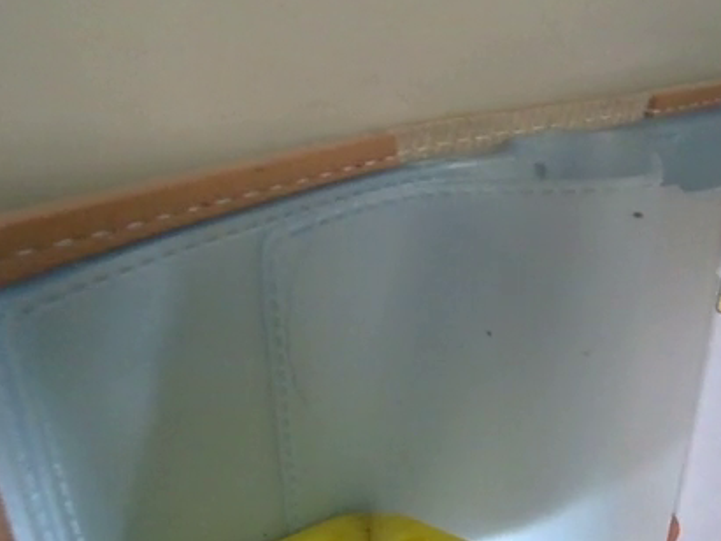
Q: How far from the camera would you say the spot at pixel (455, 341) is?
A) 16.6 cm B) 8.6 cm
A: B) 8.6 cm
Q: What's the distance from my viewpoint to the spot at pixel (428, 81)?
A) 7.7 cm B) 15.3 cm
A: A) 7.7 cm
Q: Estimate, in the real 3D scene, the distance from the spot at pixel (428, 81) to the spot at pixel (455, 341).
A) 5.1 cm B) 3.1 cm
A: B) 3.1 cm
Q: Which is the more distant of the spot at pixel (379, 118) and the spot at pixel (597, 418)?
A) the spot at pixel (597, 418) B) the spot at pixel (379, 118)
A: A) the spot at pixel (597, 418)
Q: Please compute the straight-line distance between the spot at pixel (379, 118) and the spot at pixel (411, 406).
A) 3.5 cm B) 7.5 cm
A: A) 3.5 cm
